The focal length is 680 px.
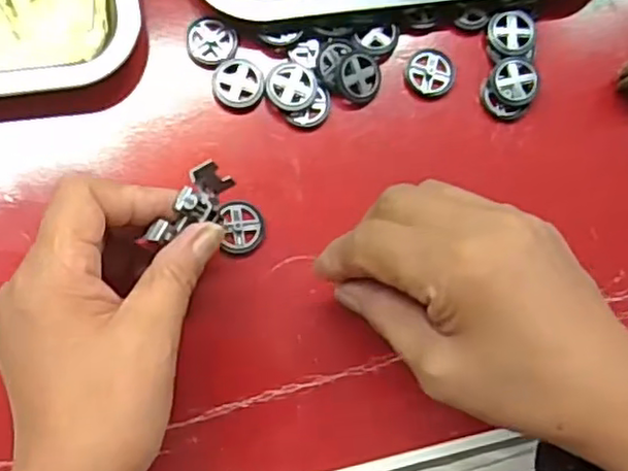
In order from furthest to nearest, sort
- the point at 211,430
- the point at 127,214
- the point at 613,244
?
the point at 613,244
the point at 211,430
the point at 127,214

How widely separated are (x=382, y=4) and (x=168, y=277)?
19.7 cm

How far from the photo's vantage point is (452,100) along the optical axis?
384 millimetres

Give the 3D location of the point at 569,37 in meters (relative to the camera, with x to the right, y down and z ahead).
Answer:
(0.146, -0.113, 0.393)

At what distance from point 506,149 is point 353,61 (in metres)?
0.099

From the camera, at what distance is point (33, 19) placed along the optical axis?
363mm

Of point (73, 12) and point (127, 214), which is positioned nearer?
point (127, 214)

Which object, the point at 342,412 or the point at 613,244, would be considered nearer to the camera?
the point at 342,412

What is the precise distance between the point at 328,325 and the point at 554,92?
0.184 metres

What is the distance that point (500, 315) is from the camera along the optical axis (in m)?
0.247

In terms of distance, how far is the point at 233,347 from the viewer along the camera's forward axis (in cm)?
35.4

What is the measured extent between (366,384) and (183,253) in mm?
123

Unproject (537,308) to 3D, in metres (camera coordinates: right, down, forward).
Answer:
(0.083, 0.027, 0.252)

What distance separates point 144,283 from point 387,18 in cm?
20.3

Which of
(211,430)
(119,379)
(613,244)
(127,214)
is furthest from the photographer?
(613,244)

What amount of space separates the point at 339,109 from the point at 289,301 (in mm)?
109

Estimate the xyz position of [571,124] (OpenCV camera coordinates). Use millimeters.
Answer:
(146, -63, 387)

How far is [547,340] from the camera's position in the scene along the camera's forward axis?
0.820ft

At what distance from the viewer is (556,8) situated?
0.395 meters

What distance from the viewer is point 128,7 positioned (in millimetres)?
351

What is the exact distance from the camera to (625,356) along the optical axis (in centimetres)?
26.4

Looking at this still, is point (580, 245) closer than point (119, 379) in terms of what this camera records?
No

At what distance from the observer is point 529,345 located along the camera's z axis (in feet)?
0.813
